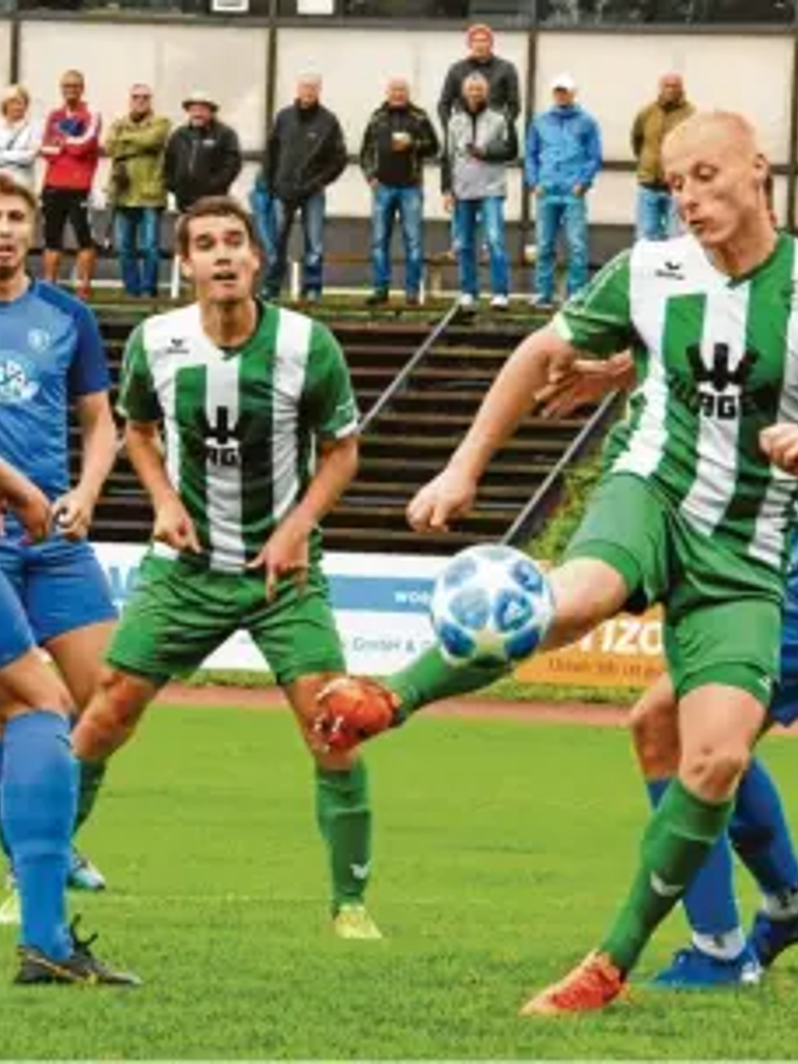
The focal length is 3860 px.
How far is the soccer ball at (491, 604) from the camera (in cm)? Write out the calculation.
Edge pixels: (430, 604), (553, 604)
Physical span ≈ 29.9 cm
Apparent span = 553 − 430 = 123 px
Depth = focal length × physical span ÷ apparent span = 3860 × 29.9 ÷ 123 = 938.3 cm
